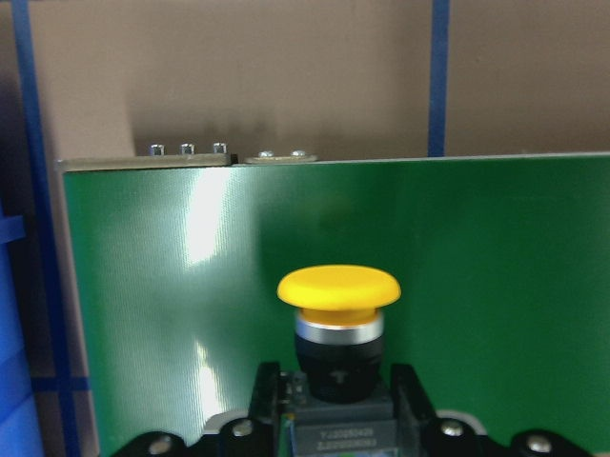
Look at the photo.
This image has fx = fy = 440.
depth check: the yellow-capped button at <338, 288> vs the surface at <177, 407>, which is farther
the surface at <177, 407>
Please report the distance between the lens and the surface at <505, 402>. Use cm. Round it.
22cm
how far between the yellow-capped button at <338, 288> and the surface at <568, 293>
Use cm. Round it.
13cm
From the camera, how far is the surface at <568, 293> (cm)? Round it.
21cm
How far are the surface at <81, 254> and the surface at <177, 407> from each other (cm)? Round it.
9cm
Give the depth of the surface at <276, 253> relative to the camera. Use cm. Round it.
21cm
